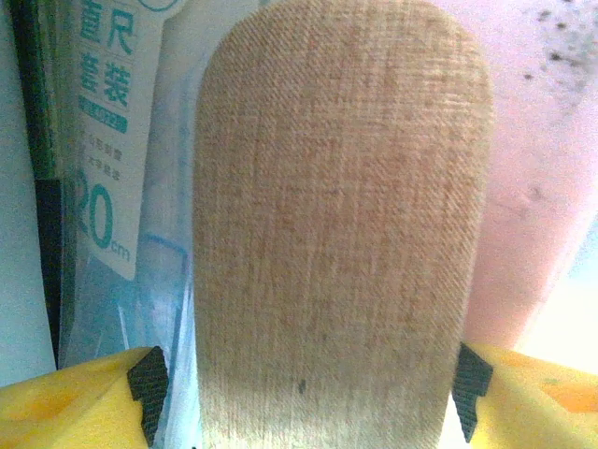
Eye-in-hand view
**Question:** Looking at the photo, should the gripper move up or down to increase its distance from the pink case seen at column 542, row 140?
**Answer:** down

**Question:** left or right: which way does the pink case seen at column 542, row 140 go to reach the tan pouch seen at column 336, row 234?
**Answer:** left

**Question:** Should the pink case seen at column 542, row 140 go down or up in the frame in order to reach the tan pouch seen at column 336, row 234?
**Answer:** down

